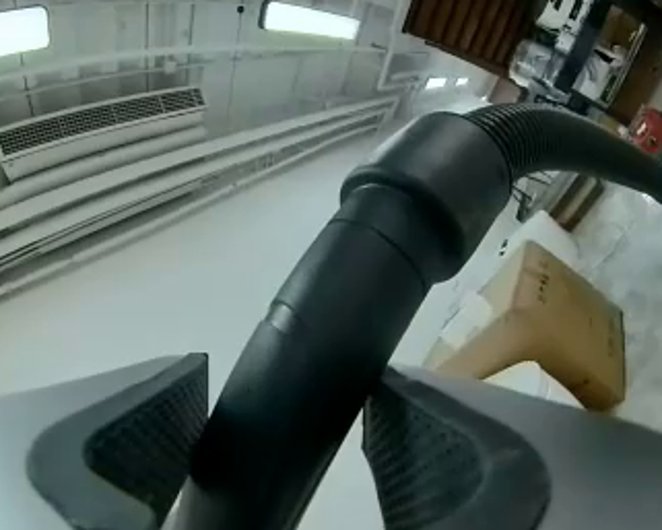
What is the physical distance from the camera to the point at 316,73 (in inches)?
109.98

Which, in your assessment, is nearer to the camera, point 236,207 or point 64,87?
point 64,87

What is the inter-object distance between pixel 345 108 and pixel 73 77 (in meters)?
2.606

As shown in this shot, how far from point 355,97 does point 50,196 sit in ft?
11.419

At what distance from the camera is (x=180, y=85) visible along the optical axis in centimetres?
172.5

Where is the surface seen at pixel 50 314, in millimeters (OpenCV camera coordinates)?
(-1565, 353, 1378)

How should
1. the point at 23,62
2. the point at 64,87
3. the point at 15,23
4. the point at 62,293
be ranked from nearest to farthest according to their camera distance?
the point at 15,23 → the point at 23,62 → the point at 64,87 → the point at 62,293

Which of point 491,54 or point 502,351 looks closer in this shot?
point 502,351

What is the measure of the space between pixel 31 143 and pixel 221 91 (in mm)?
1421

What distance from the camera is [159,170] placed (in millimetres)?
1812

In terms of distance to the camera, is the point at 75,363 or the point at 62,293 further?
the point at 62,293

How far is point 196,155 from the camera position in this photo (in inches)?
74.36

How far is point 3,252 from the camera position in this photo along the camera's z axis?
1.138 m

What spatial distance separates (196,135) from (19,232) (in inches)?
49.62

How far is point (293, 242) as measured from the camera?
2.309 metres

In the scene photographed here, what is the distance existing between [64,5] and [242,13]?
3.965ft

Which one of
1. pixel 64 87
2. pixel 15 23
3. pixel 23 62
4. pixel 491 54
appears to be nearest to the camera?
pixel 15 23

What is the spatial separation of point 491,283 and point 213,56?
7.487ft

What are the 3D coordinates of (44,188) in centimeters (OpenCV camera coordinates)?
(-152.1, -35.2, 121.8)

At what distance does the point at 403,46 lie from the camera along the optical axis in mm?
3495

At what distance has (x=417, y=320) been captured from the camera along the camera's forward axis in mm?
2135

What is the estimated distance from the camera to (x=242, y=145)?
232.6cm

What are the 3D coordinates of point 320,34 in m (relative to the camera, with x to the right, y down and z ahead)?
(-0.031, -1.745, 1.982)
